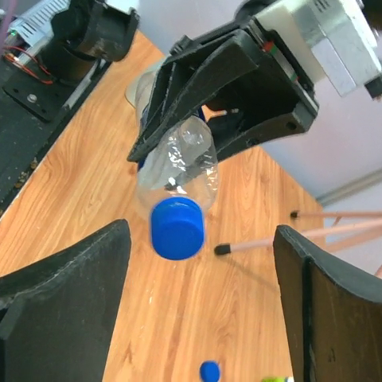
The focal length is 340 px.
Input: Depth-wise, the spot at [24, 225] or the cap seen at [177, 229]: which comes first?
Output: the cap seen at [177, 229]
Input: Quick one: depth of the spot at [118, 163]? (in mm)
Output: ~536 millimeters
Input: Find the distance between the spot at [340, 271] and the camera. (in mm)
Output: ~88 millimeters
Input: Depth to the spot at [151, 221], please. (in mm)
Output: ~182 millimeters
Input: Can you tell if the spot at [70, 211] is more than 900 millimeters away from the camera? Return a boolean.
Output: false
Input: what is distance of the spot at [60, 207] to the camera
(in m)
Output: ~0.439 meters
